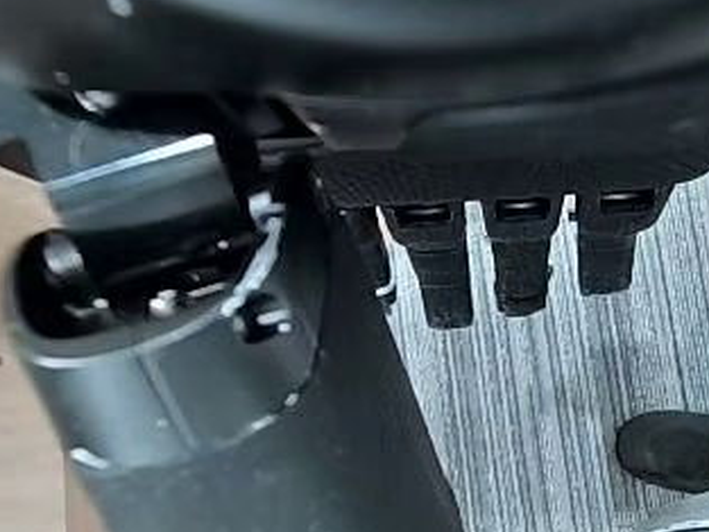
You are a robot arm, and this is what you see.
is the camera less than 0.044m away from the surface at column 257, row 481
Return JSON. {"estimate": false}
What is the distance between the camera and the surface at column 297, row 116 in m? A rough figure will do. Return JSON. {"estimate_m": 0.06}
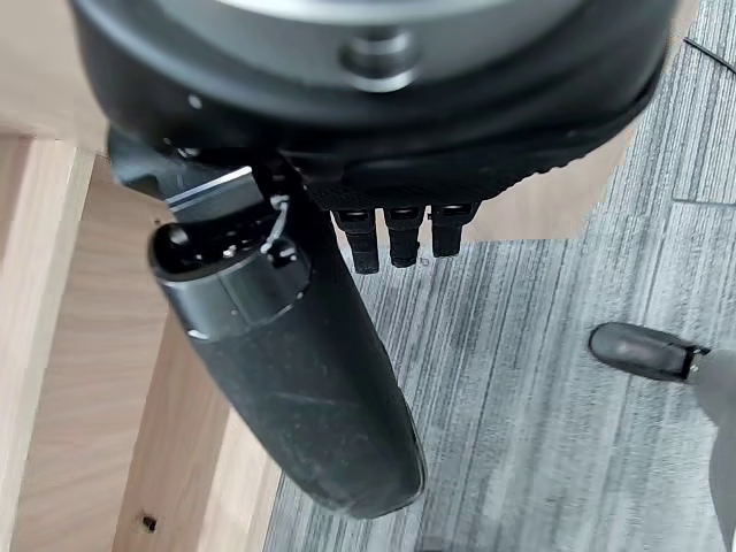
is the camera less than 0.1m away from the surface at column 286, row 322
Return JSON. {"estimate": true}
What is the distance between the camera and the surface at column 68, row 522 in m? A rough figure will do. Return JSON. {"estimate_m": 0.58}
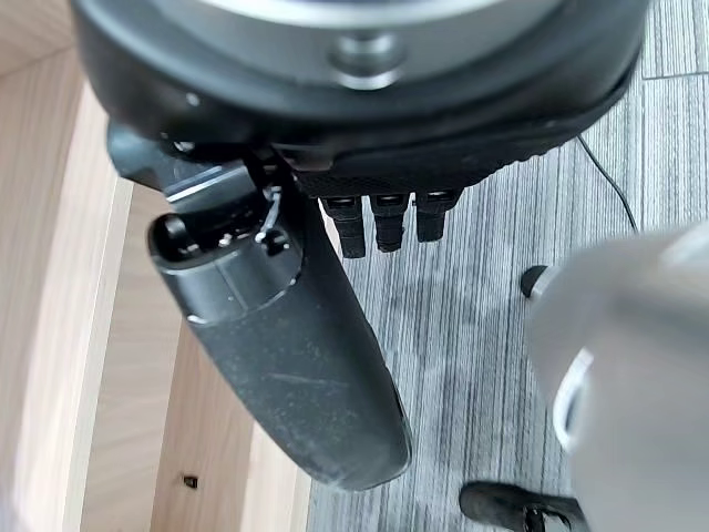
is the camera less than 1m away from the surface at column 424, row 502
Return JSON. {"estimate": true}
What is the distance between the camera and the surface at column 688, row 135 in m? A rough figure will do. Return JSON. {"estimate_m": 0.52}
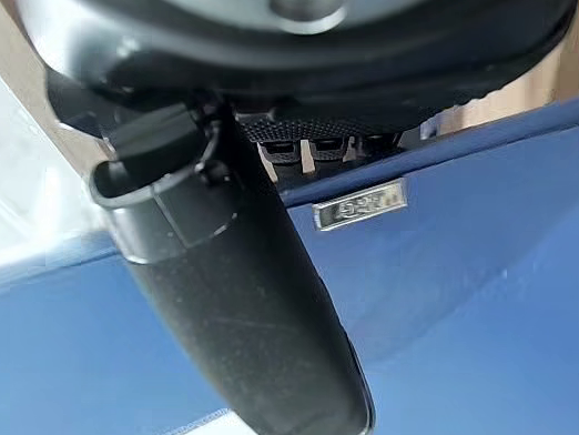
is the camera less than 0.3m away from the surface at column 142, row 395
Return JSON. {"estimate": true}
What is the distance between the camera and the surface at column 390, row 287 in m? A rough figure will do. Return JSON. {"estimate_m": 0.12}
